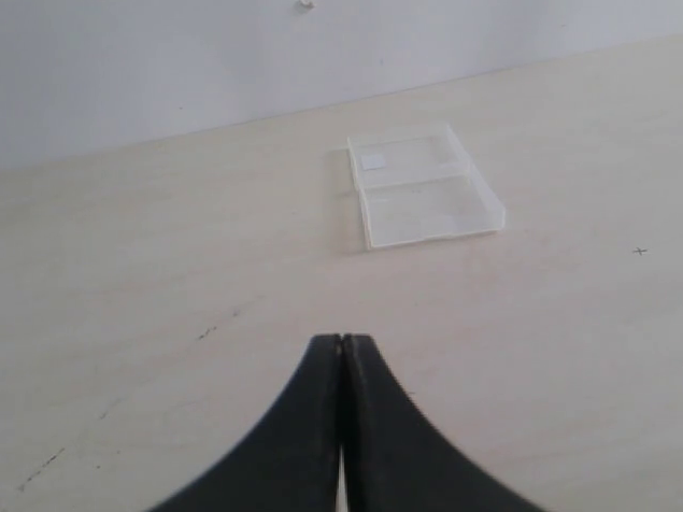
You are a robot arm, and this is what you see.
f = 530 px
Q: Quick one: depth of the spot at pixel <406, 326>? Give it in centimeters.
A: 36.1 centimetres
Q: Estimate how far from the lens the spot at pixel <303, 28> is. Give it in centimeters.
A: 60.0 centimetres
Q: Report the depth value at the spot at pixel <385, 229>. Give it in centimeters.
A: 44.9 centimetres
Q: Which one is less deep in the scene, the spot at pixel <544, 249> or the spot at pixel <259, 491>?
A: The spot at pixel <259, 491>
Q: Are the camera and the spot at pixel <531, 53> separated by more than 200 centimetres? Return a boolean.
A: False
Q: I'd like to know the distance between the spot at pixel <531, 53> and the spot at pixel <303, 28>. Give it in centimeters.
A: 31.2 centimetres
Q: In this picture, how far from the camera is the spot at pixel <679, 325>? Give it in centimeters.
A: 33.6 centimetres
